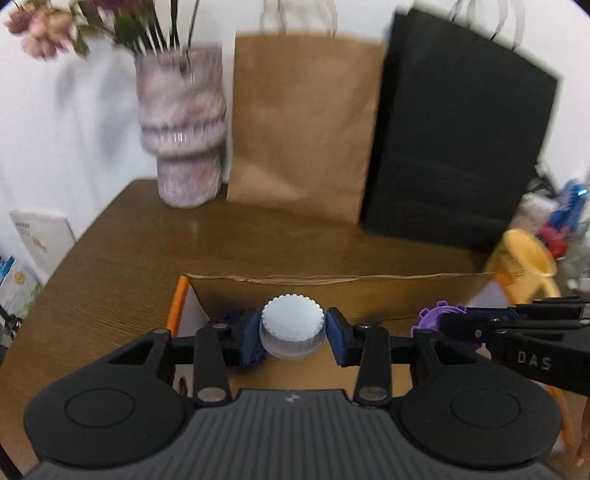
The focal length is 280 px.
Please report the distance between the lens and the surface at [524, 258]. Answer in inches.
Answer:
11.4
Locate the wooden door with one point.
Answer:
not in this picture
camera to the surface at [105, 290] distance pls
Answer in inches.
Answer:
10.7
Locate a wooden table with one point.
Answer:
[110, 277]
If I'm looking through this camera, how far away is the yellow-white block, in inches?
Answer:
not in the image
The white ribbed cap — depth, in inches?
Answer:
5.1
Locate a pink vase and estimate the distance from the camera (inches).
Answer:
[182, 129], 12.3 inches
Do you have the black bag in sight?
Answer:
yes
